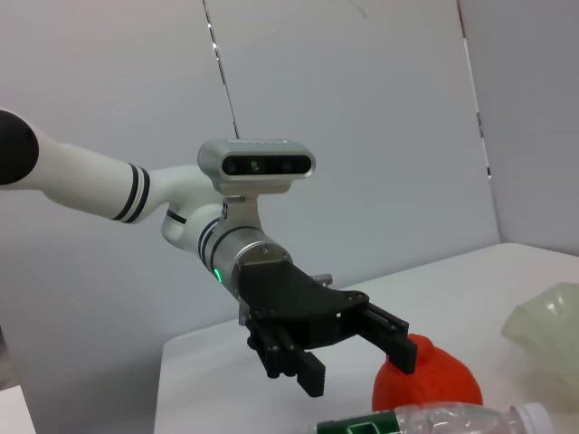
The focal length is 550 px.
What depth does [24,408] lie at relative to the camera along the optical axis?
31.68 inches

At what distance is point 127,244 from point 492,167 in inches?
23.71

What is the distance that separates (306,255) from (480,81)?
39.8 centimetres

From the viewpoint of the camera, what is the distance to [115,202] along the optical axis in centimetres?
50.7

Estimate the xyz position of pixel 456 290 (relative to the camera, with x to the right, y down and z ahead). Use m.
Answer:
(0.221, 0.099, 0.755)

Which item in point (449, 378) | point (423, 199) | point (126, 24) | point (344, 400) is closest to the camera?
point (449, 378)

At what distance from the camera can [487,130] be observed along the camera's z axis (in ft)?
2.986

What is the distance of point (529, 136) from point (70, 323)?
72.7 cm

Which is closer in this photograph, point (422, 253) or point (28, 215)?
point (28, 215)

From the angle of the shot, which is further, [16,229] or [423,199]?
[423,199]

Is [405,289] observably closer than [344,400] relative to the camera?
No

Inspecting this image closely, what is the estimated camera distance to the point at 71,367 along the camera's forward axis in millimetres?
804

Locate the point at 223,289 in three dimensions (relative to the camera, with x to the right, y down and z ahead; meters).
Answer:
(-0.112, 0.111, 0.849)

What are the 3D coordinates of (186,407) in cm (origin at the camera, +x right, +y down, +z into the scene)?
(-11.5, 20.0, 58.4)

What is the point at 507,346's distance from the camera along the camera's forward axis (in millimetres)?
556

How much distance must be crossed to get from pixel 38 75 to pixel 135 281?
0.315 meters

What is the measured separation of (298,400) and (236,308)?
332mm

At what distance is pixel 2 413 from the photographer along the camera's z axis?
80.7 cm

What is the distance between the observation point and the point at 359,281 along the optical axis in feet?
2.942

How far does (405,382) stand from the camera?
0.375 metres

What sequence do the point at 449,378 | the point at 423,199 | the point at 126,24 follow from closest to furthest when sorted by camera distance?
1. the point at 449,378
2. the point at 126,24
3. the point at 423,199

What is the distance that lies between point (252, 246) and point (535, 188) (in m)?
0.561

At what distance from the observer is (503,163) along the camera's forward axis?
2.940 feet
